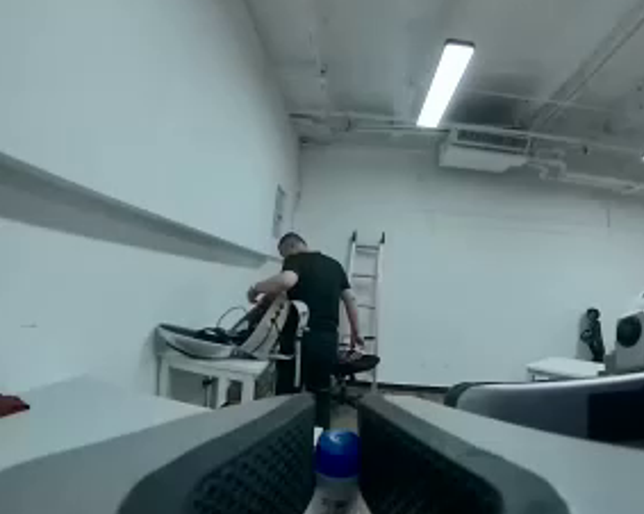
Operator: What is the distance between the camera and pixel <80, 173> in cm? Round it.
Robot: 84 cm
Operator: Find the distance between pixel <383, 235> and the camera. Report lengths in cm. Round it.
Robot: 355 cm
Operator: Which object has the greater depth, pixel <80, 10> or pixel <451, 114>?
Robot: Pixel <451, 114>
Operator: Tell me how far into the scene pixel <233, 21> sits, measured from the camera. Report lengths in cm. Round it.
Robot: 167 cm
